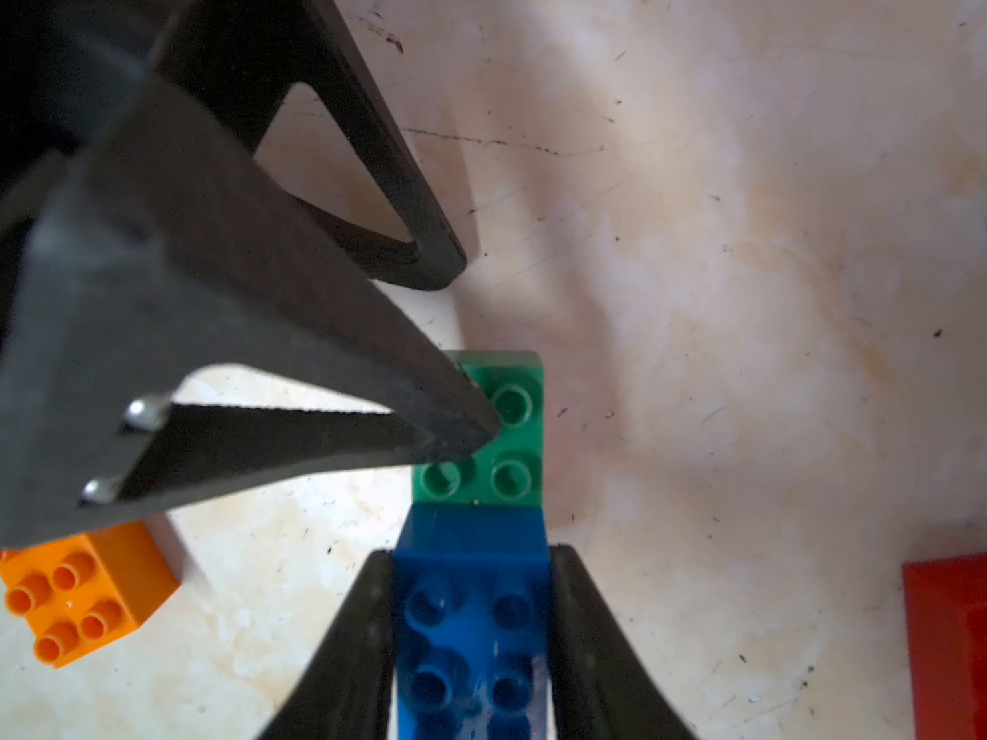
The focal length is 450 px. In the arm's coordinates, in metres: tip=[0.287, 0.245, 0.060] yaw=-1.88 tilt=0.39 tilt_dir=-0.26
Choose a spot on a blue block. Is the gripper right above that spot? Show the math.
Blue block: pixel (469, 605)
Going straight down, the gripper lands at: (467, 590)
Offset right in the image: about 0.001 m
Offset up in the image: about 0.003 m
Image right, in the arm's axes = (cos(yaw), sin(yaw)) = (cos(-1.88), sin(-1.88)) = (-0.304, -0.953)
Image up, in the arm's axes = (-sin(yaw), cos(yaw)) = (0.953, -0.304)
Move = offset right * image right + offset up * image up = 0.001 * (-0.304, -0.953) + 0.003 * (0.953, -0.304) = (0.003, -0.002) m
Target = tip + move = (0.287, 0.245) + (0.003, -0.002) = (0.290, 0.243) m
Length of the move = sqrt(0.003^2 + (-0.002)^2) = 0.004 m
Lined up (within 0.02 m)? 0.004 < 0.02, so yes
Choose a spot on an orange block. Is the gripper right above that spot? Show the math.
Orange block: pixel (77, 599)
Going straight down, the gripper lands at: (467, 590)
Offset right in the image: about -0.121 m
Offset up in the image: about -0.029 m
Image right, in the arm's axes = (cos(yaw), sin(yaw)) = (cos(-1.88), sin(-1.88)) = (-0.304, -0.953)
Image up, in the arm's axes = (-sin(yaw), cos(yaw)) = (0.953, -0.304)
Move = offset right * image right + offset up * image up = -0.121 * (-0.304, -0.953) + (-0.029) * (0.953, -0.304) = (0.009, 0.124) m
Target = tip + move = (0.287, 0.245) + (0.009, 0.124) = (0.296, 0.369) m
Length of the move = sqrt(0.009^2 + 0.124^2) = 0.124 m
Lined up (within 0.02 m)? 0.124 >= 0.02, so no
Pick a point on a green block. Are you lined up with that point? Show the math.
Green block: pixel (510, 425)
Going straight down, the gripper lands at: (467, 590)
Offset right in the image: about 0.010 m
Offset up in the image: about 0.032 m
Image right, in the arm's axes = (cos(yaw), sin(yaw)) = (cos(-1.88), sin(-1.88)) = (-0.304, -0.953)
Image up, in the arm's axes = (-sin(yaw), cos(yaw)) = (0.953, -0.304)
Move = offset right * image right + offset up * image up = 0.010 * (-0.304, -0.953) + 0.032 * (0.953, -0.304) = (0.027, -0.019) m
Target = tip + move = (0.287, 0.245) + (0.027, -0.019) = (0.314, 0.226) m
Length of the move = sqrt(0.027^2 + (-0.019)^2) = 0.033 m
Lined up (within 0.02 m)? 0.033 >= 0.02, so no
